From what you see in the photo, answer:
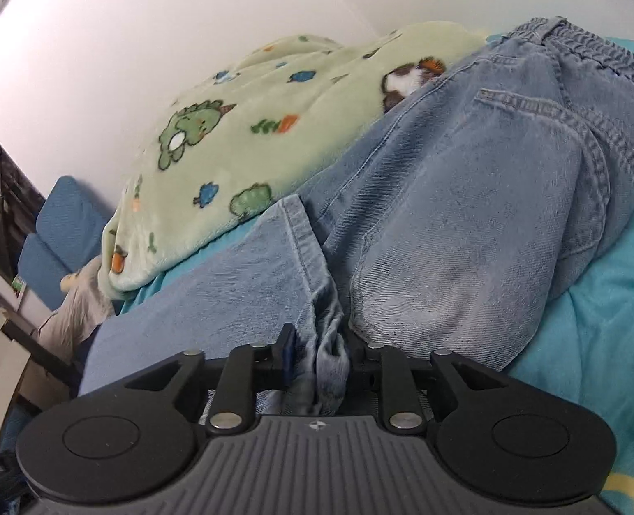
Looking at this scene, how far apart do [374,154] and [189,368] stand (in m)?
0.18

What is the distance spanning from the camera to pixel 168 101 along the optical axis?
34.63 inches

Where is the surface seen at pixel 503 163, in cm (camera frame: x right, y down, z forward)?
(9.1, -4.6, 12.5)

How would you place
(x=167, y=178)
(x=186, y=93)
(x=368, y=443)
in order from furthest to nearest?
(x=186, y=93) → (x=167, y=178) → (x=368, y=443)

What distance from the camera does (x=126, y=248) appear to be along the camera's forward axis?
1.787ft

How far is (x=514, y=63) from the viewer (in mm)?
141

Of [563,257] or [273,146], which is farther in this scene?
[273,146]

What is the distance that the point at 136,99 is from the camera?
84.5 cm

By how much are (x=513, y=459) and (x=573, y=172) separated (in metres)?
0.11

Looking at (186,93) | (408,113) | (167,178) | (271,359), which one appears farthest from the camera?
(186,93)

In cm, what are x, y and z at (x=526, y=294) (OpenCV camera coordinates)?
(8.0, 1.4, 9.7)

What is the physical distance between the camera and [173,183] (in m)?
0.49

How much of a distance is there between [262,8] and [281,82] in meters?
0.60

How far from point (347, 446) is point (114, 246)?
2.379 feet

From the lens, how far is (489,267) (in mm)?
113

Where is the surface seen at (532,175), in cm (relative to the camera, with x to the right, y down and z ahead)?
(9.5, -3.6, 10.8)

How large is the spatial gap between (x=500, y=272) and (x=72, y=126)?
1.34 metres

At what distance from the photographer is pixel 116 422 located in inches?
1.88

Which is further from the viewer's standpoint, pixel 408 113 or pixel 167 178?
pixel 167 178

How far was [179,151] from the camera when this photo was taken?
1.666 feet

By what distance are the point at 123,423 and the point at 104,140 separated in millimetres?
1228

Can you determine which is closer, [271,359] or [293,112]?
[271,359]

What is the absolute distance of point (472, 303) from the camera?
0.11m
